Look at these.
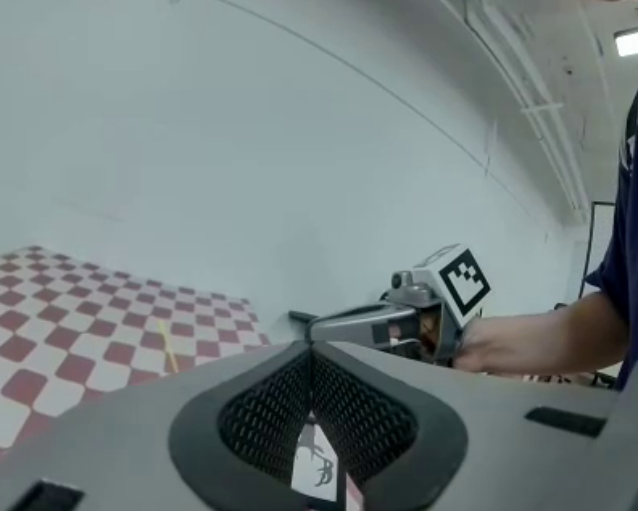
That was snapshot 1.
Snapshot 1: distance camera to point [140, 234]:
0.864 m.
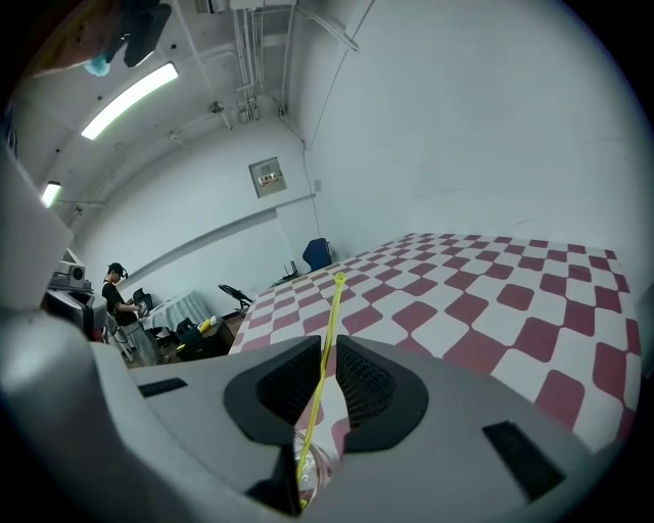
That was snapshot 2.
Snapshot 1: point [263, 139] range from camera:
1.009 m.
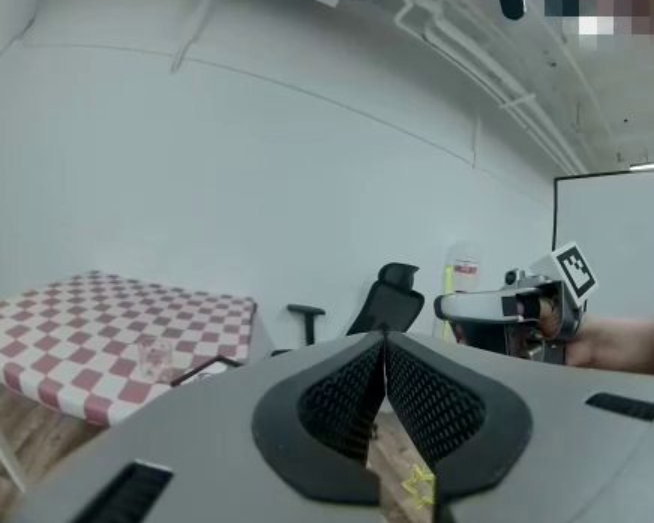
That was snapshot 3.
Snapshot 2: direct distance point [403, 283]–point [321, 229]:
2.184 m.
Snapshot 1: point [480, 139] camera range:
1.769 m.
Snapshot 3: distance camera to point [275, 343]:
1.491 m.
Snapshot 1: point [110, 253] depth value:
0.819 m.
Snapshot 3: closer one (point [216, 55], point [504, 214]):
Point [216, 55].
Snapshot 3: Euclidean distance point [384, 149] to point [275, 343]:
1.549 m.
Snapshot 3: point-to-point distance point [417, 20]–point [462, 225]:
1.817 m.
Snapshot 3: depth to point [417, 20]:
1.018 m.
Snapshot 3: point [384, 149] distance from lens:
1.488 m.
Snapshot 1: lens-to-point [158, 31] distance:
0.675 m.
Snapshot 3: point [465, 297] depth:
0.187 m.
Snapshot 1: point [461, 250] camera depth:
0.228 m.
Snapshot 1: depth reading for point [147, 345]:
0.518 m.
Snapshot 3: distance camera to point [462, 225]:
1.786 m.
